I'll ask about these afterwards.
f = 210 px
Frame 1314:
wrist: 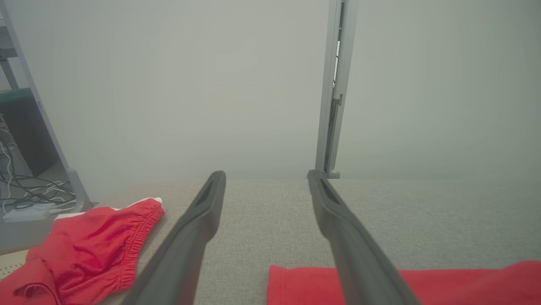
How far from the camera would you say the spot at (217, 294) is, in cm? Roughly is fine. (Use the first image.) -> About 22 centimeters.
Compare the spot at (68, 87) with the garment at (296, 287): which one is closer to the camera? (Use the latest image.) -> The garment at (296, 287).
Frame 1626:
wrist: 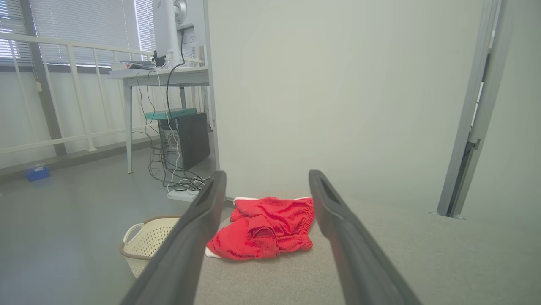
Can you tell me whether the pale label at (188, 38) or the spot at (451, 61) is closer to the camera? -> The spot at (451, 61).
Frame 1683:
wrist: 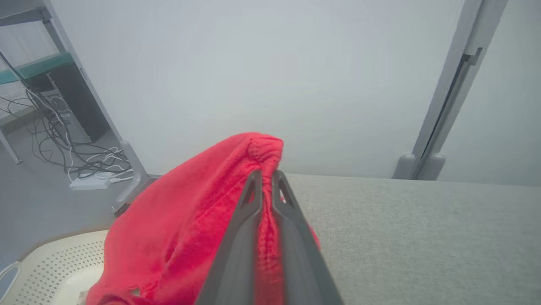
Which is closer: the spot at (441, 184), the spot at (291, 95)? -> The spot at (441, 184).
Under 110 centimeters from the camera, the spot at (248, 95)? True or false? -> True.
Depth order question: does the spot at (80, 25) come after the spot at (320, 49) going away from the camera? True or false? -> True.
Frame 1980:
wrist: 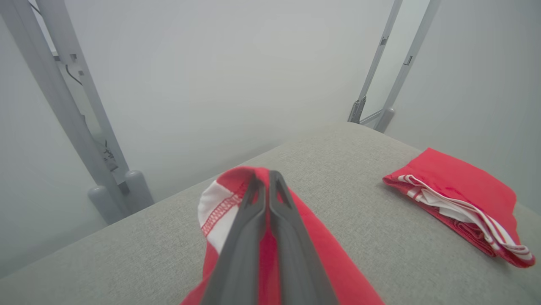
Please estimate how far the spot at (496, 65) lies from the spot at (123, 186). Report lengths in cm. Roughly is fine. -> About 116 centimeters.
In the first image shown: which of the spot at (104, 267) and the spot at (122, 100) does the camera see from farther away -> The spot at (122, 100).
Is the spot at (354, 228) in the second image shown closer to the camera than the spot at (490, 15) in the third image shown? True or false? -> True.
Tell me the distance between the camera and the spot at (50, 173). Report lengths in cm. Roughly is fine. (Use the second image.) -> About 174 centimeters.
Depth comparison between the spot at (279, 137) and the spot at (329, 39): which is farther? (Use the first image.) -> The spot at (279, 137).
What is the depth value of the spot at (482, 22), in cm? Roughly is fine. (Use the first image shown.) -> About 53 centimeters.
